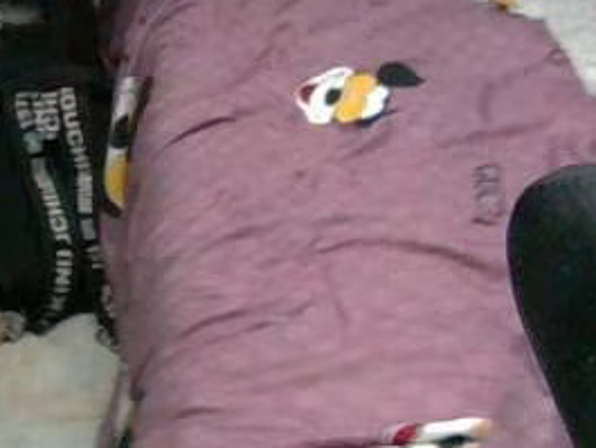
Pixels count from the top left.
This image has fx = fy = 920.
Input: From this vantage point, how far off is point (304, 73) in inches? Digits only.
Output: 39.3
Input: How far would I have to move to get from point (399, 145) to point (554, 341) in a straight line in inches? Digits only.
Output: 30.7
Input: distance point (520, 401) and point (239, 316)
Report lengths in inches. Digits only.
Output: 8.7
